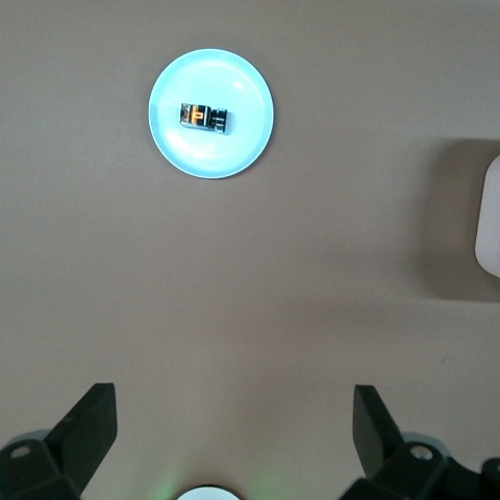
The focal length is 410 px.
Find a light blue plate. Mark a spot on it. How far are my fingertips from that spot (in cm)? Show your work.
Where the fingertips would meet: at (235, 407), depth ≈ 16.4 cm
Light blue plate: at (217, 78), depth ≈ 59.8 cm
Ahead = object depth - fingertip depth = 59.8 - 16.4 = 43.4 cm
Right of the fingertips ≈ -5.4 cm
Down from the fingertips ≈ -32.4 cm
Distance = sqrt(ahead^2 + right^2 + down^2) = sqrt(43.4^2 + (-5.4)^2 + (-32.4)^2) = 54.4 cm
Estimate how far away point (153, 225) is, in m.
0.640
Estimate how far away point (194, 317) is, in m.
0.664
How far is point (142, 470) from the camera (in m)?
0.709
